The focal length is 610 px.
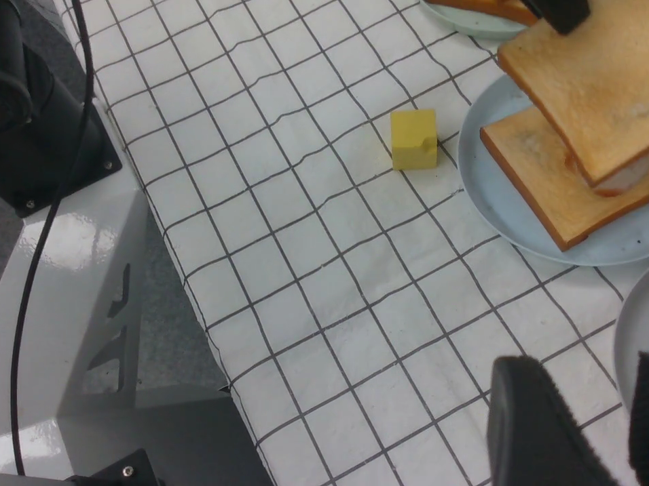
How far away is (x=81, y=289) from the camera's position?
1.767 feet

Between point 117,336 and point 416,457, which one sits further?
point 117,336

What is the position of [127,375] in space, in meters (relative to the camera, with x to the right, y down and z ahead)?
(-0.204, 0.138, 0.644)

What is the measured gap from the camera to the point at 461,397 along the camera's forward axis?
423mm

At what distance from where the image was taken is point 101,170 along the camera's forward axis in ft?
1.791

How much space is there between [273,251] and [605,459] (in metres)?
0.279

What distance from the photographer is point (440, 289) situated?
458mm

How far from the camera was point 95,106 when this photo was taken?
1.920ft

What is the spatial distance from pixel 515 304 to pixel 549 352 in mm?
41

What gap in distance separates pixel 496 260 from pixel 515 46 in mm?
153

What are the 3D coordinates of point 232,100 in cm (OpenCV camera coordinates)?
(-8.4, -13.0, 56.6)

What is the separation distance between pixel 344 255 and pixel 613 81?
0.727 feet

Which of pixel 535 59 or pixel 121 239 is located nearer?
pixel 535 59

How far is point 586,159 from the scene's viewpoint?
0.372 meters

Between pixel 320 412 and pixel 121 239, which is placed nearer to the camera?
pixel 320 412

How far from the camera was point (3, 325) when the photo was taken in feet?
1.744

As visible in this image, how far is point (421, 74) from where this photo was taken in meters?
0.543

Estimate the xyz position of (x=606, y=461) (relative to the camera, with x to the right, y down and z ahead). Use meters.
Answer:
(0.182, 0.142, 0.393)

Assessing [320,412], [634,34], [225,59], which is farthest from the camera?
[225,59]

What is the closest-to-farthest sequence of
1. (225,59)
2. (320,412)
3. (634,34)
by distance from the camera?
(634,34)
(320,412)
(225,59)

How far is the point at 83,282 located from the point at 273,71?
0.829 ft

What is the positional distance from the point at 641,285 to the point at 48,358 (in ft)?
1.566

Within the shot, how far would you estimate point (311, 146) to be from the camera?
53.0 cm
